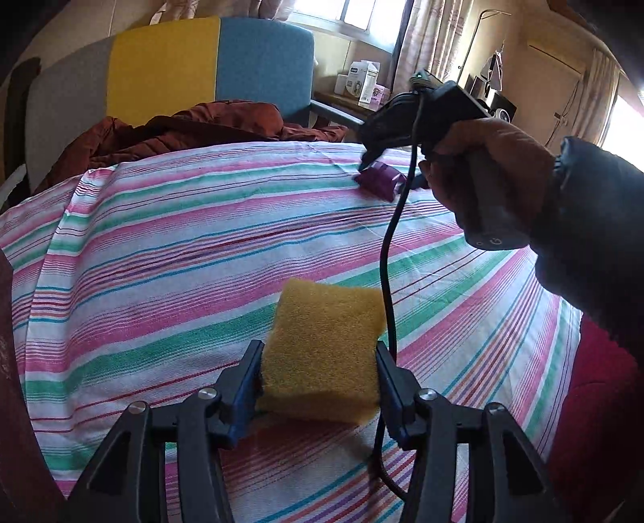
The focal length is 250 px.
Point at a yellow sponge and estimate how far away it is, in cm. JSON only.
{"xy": [322, 346], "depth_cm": 10.4}
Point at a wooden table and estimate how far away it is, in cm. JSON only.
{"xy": [342, 101], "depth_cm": 86.0}
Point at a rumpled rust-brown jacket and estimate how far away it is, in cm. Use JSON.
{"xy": [193, 125], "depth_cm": 33.7}
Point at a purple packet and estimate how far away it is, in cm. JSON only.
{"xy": [380, 183], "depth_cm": 27.4}
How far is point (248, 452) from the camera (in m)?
0.087
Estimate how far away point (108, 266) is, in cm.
13.2
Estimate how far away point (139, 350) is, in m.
0.105
